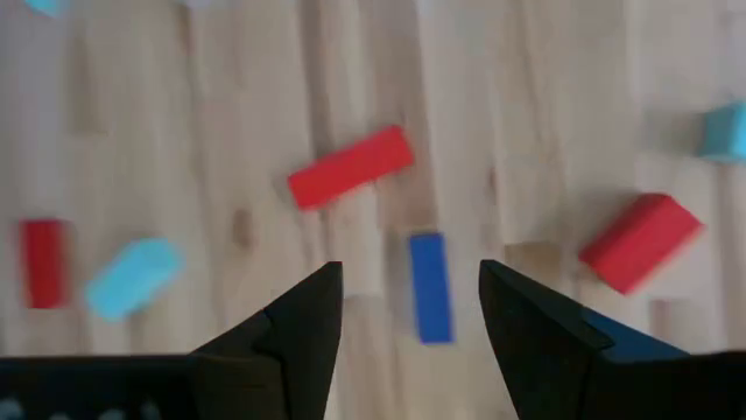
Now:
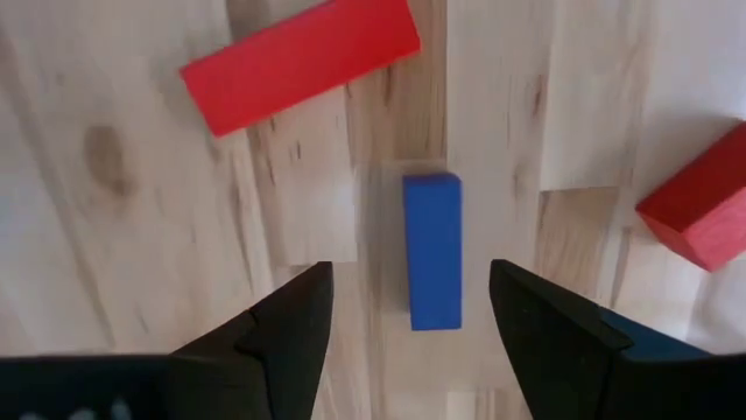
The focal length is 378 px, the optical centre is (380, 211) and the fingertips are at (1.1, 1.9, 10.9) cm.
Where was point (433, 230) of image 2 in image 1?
[429, 268]
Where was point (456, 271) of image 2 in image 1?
[446, 297]
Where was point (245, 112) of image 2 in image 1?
[318, 197]
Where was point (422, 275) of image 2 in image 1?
[423, 300]
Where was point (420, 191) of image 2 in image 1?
[421, 244]
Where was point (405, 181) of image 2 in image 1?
[411, 238]
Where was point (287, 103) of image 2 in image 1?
[342, 191]
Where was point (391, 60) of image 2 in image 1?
[397, 166]
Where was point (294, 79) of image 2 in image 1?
[345, 179]
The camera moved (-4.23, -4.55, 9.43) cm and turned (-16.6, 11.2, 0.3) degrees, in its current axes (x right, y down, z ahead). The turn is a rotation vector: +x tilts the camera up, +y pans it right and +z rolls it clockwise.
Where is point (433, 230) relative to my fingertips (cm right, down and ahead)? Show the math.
Match in image 1: (429, 268)
Lens distortion: small
Without the rotation = (429, 268) rotated by (16.6, -11.2, -0.3) degrees = (354, 157)
Shift in x = 354 - 433 = -79 px
Pixels from centre = 354 - 380 = -26 px
Depth = (focal length * move right - pixels from centre * move ahead) / shift = (378 * (-4.23) - (-26) * 9.43) / (-79) = (-1598.94 - (-245.18)) / (-79) = -1353.76 / (-79) = 17.1 cm
Right of the camera = (x - centre x) * depth / focal length = (433 - 380) * 17.1 / 378 = 2.4 cm
Down from the camera = (y - centre y) * depth / focal length = (230 - 211) * 17.1 / 378 = 0.9 cm
Offset = (right, down, depth) - fingertips = (2.4, 0.9, 17.1) - (1.1, 1.9, 10.9) = (1.3, -1.0, 6.2) cm
Is that point where the fingertips would close? no
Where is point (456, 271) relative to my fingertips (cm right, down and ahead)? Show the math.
Match in image 1: (446, 297)
Lens distortion: small
Without the rotation = (446, 297) rotated by (16.6, -11.2, -0.3) degrees = (370, 185)
Shift in x = 370 - 456 = -86 px
Pixels from centre = 370 - 380 = -10 px
Depth = (focal length * move right - pixels from centre * move ahead) / shift = (378 * (-4.23) - (-10) * 9.43) / (-86) = (-1598.94 - (-94.3)) / (-86) = -1504.64 / (-86) = 17.5 cm
Right of the camera = (x - centre x) * depth / focal length = (456 - 380) * 17.5 / 378 = 3.5 cm
Down from the camera = (y - centre y) * depth / focal length = (271 - 211) * 17.5 / 378 = 2.8 cm
Offset = (right, down, depth) - fingertips = (3.5, 2.8, 17.5) - (1.1, 1.9, 10.9) = (2.4, 0.9, 6.6) cm
Is that point where the fingertips would close? no
